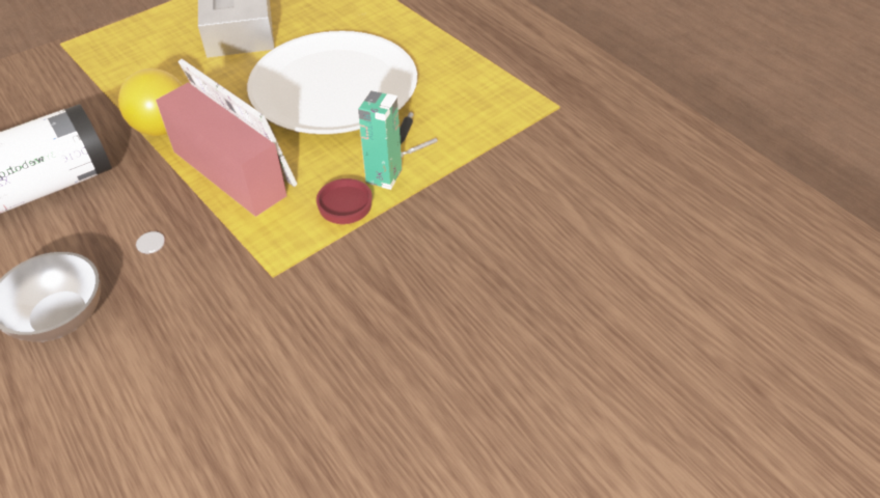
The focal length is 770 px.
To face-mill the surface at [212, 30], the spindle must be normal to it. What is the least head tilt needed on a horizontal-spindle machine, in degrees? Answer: 0 deg.
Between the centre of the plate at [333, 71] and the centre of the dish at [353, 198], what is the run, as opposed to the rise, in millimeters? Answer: 182 mm.
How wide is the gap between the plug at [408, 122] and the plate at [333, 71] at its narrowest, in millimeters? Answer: 10 mm.
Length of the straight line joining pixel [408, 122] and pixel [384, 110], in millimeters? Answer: 117 mm.
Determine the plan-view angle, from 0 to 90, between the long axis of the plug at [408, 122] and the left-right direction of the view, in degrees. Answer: 75 deg.
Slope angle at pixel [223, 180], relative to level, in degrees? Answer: 90 deg.
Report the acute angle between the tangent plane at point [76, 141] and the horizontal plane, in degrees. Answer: 50 deg.
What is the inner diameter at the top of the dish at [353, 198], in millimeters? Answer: 47 mm.
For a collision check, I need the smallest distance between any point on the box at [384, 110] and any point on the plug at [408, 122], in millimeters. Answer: 32 mm.
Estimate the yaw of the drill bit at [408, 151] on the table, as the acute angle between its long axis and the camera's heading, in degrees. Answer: 58 deg.
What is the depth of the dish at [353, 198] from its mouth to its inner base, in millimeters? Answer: 7 mm.
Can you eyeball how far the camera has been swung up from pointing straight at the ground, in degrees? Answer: 42 deg.
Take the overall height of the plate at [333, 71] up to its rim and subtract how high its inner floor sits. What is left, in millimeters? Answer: 10 mm.
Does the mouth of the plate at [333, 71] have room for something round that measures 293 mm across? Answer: Nope.
